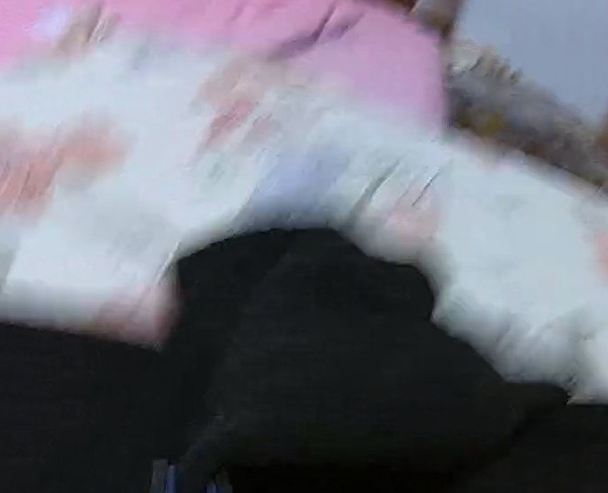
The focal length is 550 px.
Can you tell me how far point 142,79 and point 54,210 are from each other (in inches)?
7.91

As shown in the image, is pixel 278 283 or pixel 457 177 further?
pixel 457 177

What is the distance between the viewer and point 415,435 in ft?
0.518

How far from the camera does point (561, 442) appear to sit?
20.4 cm

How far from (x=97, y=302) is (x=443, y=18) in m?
1.573

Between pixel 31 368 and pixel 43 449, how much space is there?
0.107ft

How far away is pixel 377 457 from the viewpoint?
0.492 feet

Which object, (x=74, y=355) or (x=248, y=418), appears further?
(x=74, y=355)

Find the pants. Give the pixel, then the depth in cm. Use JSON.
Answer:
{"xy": [332, 338], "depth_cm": 18.1}

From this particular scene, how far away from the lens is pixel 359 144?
41.9cm

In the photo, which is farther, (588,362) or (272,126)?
(272,126)

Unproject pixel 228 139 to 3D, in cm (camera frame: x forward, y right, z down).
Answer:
(40.3, -5.4, -8.0)

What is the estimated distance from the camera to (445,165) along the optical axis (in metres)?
0.426

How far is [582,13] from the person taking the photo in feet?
4.981

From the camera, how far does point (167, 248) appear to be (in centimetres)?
27.6

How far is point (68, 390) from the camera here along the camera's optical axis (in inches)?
6.53

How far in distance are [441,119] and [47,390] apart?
938mm

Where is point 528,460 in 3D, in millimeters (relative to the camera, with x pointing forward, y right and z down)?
(189, 90, 77)
